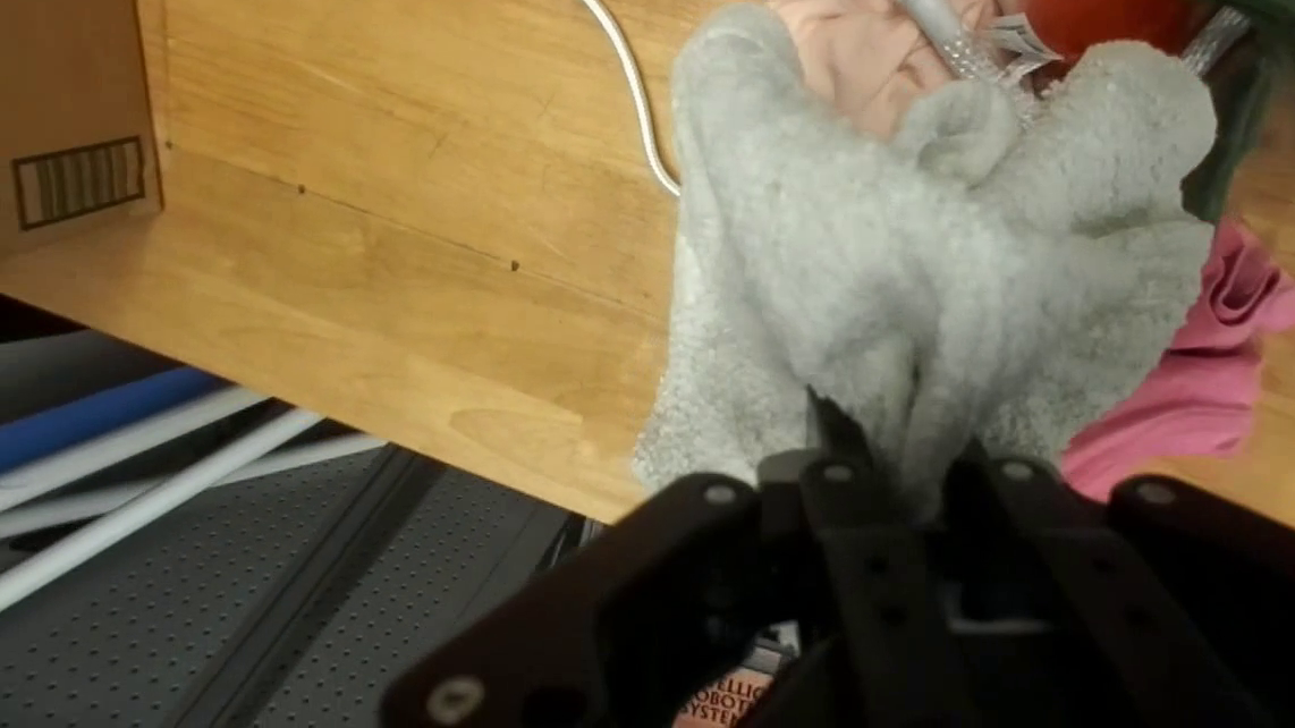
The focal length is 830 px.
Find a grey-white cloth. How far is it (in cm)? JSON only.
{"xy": [862, 218], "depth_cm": 14.4}
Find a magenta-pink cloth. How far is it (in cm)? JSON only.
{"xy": [1201, 377], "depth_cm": 36.8}
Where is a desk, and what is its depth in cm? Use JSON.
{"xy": [375, 140], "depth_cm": 46.2}
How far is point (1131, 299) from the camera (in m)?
0.149
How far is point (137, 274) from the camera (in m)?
0.534
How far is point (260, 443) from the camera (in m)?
1.047
